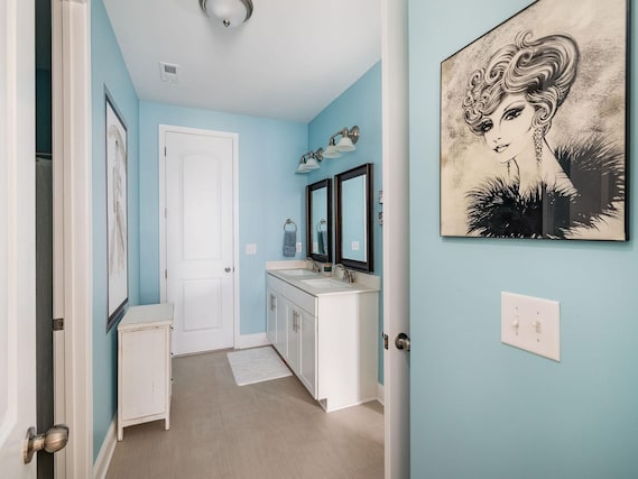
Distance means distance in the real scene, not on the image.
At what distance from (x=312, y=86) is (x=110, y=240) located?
6.87 ft

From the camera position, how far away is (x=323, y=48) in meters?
2.24

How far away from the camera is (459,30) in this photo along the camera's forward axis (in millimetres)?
881

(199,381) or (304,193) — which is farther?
(304,193)

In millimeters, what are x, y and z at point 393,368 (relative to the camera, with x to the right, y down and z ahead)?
(271, 474, 1140)

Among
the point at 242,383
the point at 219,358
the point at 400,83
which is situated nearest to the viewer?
the point at 400,83

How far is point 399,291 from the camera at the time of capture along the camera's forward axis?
116 cm

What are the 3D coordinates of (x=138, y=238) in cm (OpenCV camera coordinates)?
(-179, -1, 302)

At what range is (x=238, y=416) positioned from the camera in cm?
218

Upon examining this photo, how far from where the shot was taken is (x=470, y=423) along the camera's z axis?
2.87 feet

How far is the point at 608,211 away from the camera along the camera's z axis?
0.58m

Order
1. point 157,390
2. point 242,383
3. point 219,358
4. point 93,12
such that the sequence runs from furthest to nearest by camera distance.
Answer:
point 219,358
point 242,383
point 157,390
point 93,12

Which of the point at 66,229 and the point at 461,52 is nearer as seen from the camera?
the point at 461,52

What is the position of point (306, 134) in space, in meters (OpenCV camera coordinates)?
(-0.16, -1.29, 3.78)

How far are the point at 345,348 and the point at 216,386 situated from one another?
3.91 feet

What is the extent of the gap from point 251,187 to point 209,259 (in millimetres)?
934

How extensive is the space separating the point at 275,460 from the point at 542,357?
165 cm

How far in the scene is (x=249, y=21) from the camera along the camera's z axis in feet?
6.32

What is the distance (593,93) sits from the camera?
0.59 meters

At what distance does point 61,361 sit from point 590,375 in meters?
1.79

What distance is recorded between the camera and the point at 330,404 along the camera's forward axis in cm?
227

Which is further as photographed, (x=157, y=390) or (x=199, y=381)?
(x=199, y=381)

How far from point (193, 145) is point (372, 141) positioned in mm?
1948
